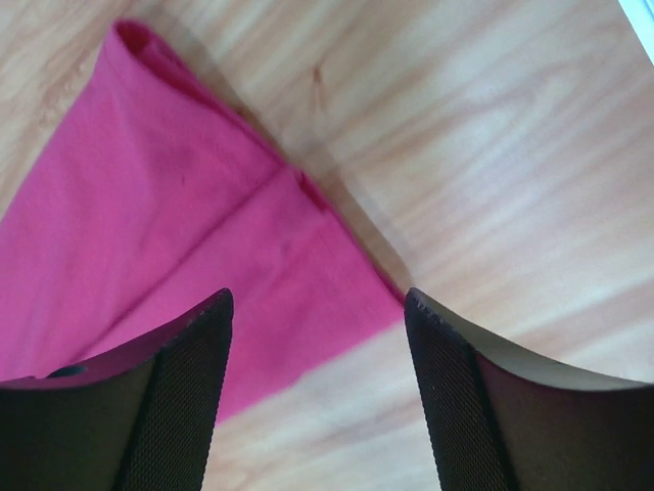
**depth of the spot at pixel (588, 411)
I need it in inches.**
1.9

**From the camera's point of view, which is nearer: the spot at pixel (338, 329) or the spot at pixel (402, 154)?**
spot at pixel (402, 154)

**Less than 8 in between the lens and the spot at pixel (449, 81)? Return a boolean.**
True

